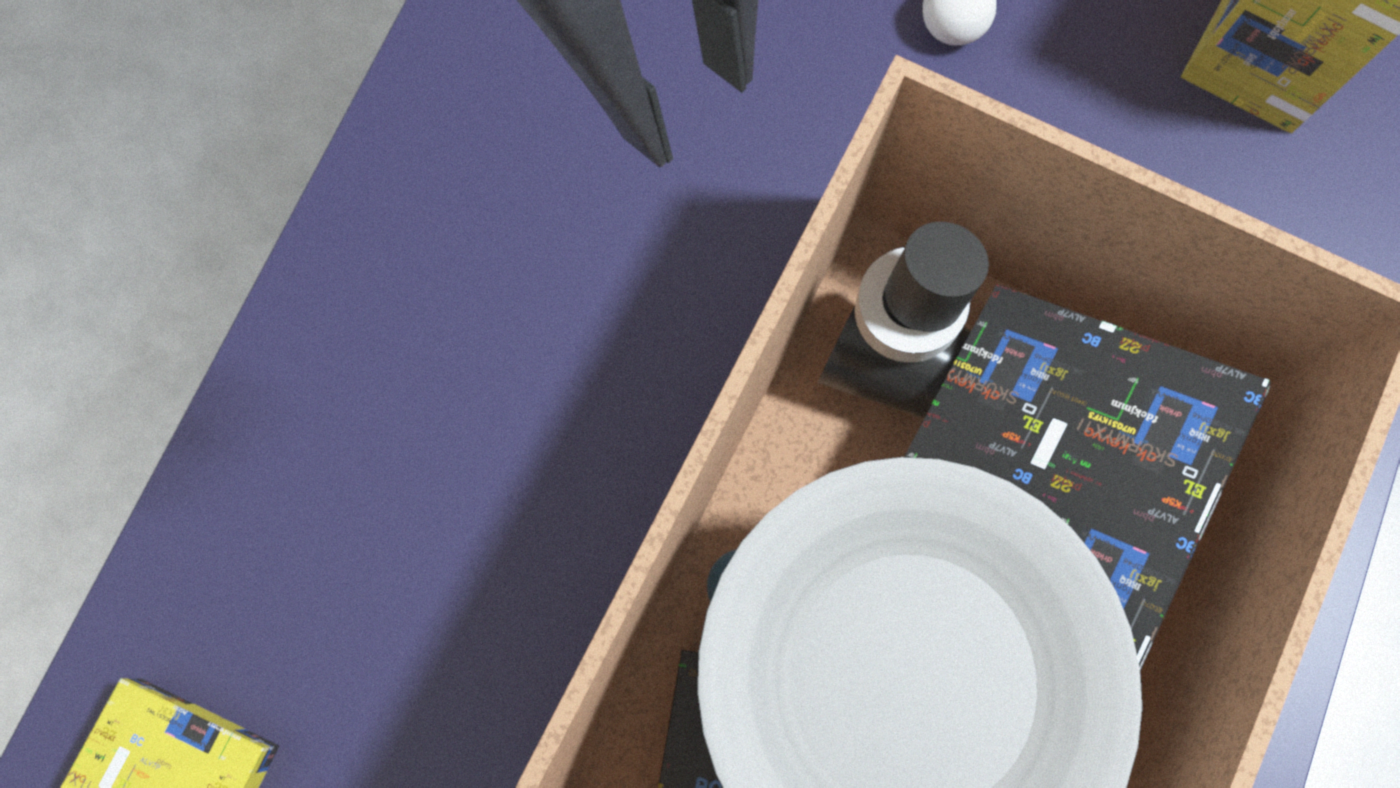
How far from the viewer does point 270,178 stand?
4.981ft

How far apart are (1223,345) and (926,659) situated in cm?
25.2

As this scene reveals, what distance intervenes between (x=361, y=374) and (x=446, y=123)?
0.528ft

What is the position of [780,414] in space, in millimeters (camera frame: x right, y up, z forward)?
(45, -12, 690)

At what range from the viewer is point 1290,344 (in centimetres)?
61.3

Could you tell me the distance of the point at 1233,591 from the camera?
1.892 feet

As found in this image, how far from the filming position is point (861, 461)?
26.91 inches

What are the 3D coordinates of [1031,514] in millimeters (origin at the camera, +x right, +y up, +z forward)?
(150, -54, 551)

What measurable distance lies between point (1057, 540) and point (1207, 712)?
0.099m

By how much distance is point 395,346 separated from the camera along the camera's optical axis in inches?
27.60

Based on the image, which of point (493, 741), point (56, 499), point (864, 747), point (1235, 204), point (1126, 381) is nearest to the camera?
point (864, 747)

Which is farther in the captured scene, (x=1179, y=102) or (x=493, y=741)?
(x=1179, y=102)

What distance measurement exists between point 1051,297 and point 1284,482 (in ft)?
0.556

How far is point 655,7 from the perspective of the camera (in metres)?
0.752

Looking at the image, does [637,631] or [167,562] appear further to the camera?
[167,562]

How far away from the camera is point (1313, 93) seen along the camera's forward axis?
2.274ft

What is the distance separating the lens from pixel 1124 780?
52.4cm
